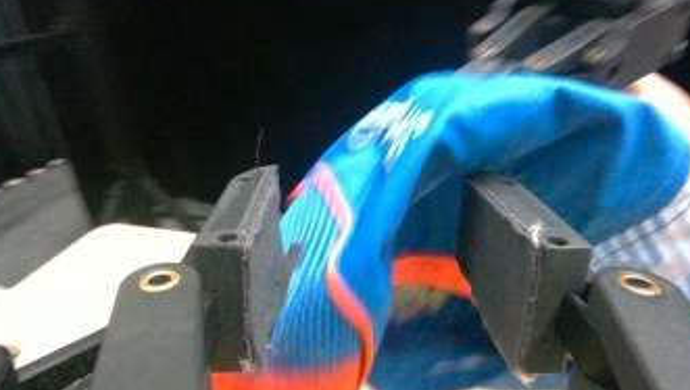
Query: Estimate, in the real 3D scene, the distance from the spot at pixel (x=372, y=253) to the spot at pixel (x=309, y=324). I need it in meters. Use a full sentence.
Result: The distance from the spot at pixel (x=372, y=253) to the spot at pixel (x=309, y=324) is 0.024 m.
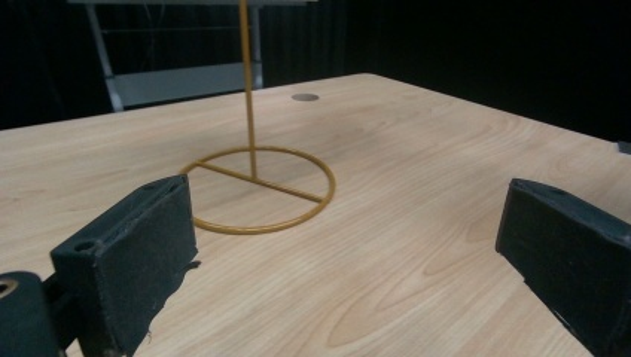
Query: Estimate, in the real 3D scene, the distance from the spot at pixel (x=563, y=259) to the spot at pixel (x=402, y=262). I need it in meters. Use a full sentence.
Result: The distance from the spot at pixel (x=563, y=259) to the spot at pixel (x=402, y=262) is 0.173 m.
